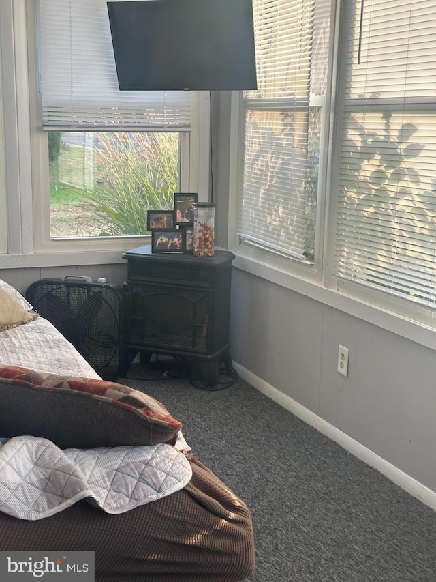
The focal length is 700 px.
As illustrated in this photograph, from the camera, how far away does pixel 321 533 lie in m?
2.42

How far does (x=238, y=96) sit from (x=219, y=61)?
44 cm

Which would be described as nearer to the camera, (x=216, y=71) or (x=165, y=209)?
(x=216, y=71)

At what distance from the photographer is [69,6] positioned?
3627mm

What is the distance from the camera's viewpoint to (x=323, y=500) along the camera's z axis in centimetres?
265

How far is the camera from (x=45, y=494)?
4.60 ft

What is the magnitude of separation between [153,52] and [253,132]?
67 centimetres

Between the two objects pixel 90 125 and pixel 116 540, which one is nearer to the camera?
pixel 116 540

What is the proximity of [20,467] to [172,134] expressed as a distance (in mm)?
2903

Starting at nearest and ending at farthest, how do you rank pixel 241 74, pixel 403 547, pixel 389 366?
pixel 403 547 < pixel 389 366 < pixel 241 74

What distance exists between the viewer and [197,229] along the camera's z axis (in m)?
3.67

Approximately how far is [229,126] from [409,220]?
5.21 ft

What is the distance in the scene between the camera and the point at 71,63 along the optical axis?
12.1 ft

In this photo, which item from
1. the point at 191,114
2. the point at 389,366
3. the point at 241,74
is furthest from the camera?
the point at 191,114

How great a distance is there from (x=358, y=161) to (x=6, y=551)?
2132mm

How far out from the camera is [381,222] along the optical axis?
279 cm

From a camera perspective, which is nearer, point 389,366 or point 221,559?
point 221,559

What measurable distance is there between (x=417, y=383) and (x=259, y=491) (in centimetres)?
74

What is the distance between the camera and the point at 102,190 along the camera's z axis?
13.0 ft

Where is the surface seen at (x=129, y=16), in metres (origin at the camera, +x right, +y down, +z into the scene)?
(-0.45, -1.38, 3.48)

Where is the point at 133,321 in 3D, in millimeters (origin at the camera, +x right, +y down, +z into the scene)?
(-462, 168, 3818)

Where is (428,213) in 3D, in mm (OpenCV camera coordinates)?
(768, -281, 2541)

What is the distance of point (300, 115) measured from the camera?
3.31 meters
